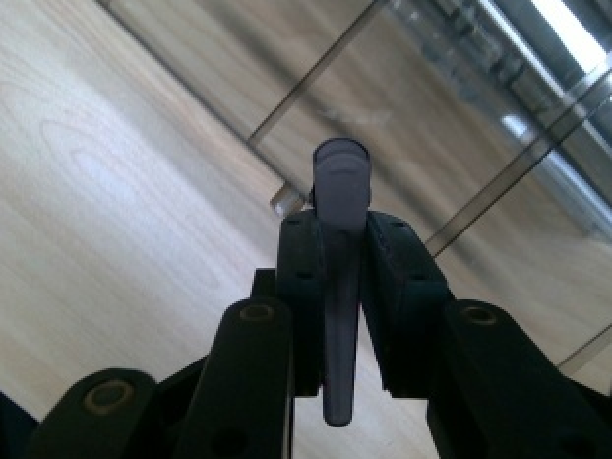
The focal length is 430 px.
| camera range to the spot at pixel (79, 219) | 0.229 m |
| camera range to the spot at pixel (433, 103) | 0.217 m |
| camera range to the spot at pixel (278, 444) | 0.047 m |
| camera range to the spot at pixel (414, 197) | 0.224 m |
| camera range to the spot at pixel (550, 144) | 0.218 m |
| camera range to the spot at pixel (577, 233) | 0.224 m |
